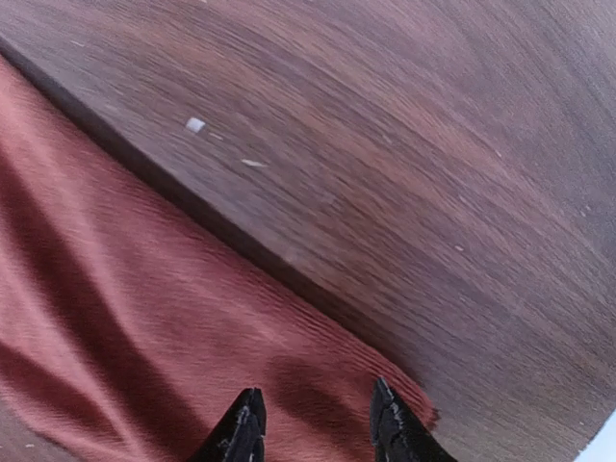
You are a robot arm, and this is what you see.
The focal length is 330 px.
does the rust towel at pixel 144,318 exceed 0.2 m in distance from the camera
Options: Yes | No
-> No
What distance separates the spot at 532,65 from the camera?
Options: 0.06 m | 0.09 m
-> 0.09 m
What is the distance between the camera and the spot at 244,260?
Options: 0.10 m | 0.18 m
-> 0.10 m
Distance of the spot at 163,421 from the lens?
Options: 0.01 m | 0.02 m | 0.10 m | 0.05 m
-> 0.10 m
